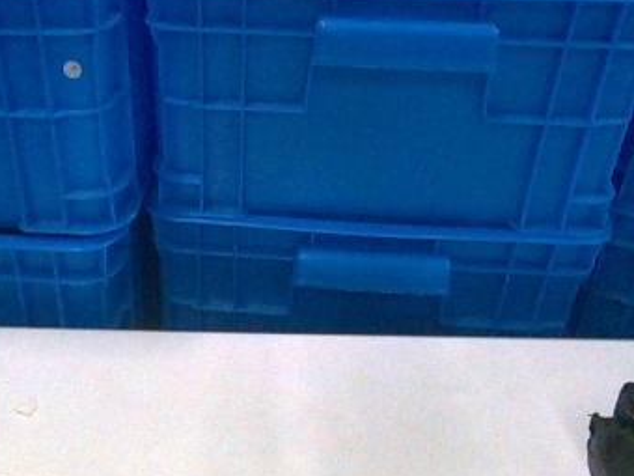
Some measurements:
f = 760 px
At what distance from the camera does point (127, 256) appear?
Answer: Approximately 50.0cm.
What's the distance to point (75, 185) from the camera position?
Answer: Approximately 45.1cm.
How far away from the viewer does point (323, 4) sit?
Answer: Approximately 43.0cm.
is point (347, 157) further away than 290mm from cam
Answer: Yes.
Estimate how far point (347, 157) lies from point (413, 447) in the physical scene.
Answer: Approximately 18.2cm.
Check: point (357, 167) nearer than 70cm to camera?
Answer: Yes.
